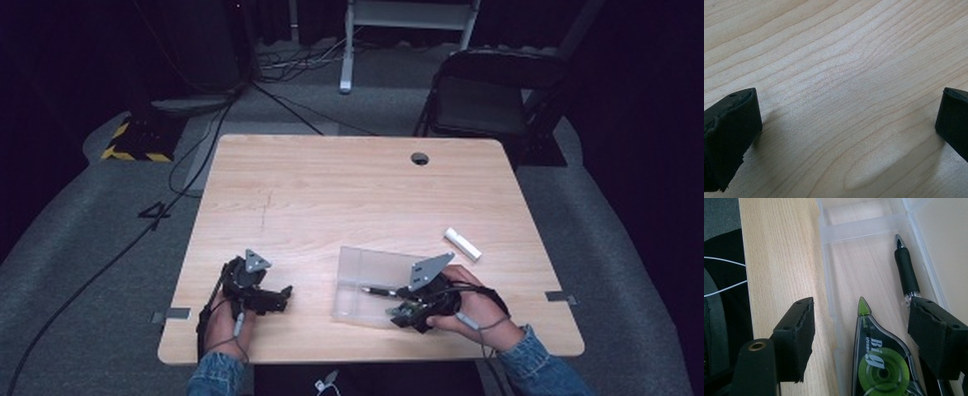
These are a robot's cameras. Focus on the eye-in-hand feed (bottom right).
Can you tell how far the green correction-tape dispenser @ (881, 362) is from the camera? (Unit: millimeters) That's 107 mm.
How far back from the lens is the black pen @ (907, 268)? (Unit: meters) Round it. 0.13 m.
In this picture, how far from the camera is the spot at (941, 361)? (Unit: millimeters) Approximately 68 mm.
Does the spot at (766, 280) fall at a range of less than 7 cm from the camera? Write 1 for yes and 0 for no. 0
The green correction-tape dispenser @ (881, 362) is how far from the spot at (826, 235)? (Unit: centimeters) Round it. Roughly 12 cm.
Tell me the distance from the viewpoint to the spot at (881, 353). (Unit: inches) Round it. 4 in.
